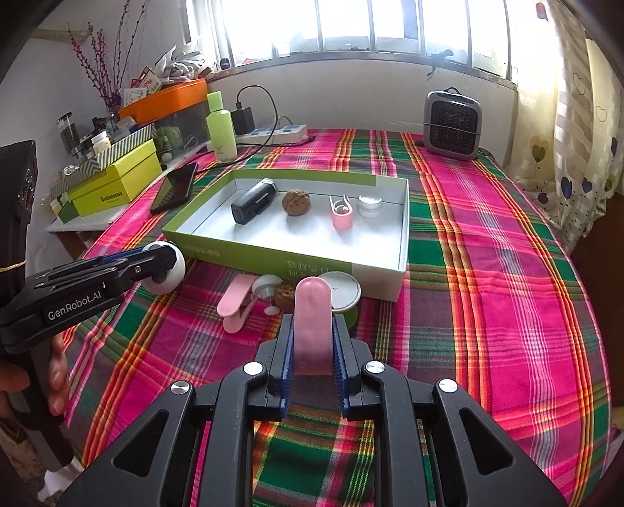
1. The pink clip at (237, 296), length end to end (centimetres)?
~4.7 cm
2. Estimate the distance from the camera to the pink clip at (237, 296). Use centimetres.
~17.1 cm
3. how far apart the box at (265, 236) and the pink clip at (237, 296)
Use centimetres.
~9.4 cm
